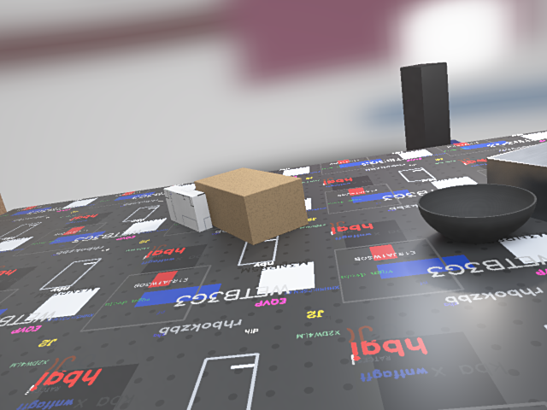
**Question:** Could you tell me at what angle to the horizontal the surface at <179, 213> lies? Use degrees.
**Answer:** 90 degrees

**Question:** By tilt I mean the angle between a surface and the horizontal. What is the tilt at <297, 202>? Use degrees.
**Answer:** 90 degrees

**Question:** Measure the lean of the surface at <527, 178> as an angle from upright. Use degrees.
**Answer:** 0 degrees

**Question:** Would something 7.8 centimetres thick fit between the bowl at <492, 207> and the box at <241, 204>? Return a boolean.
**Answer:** true

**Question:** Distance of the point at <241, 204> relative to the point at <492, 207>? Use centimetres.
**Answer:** 32.2 centimetres

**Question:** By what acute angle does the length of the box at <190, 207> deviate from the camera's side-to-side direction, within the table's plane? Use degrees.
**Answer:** 54 degrees

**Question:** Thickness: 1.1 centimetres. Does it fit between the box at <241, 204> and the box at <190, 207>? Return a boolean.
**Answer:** false

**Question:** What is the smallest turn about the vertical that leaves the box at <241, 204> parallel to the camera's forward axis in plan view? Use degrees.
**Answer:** 29 degrees

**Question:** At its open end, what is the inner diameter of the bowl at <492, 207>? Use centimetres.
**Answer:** 12.1 centimetres

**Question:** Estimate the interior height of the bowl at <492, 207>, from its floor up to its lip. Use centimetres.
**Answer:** 3.8 centimetres

